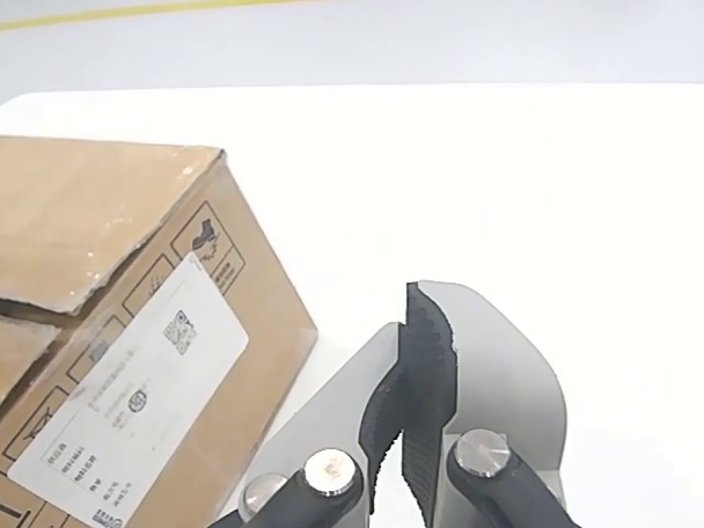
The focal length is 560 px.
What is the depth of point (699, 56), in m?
1.54
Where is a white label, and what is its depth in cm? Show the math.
Position in the image: (111, 438)
Opposite edges: (59, 507), (225, 301)
Span in pixels = sqrt((225 - 59)^2 + (507 - 301)^2) = 265 px
Real span ≈ 12.9 cm
Depth = focal length * real span / span in pixels = 560 * 12.9 / 265 = 27.3 cm
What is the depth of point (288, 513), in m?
0.08
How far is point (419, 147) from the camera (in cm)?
51.7
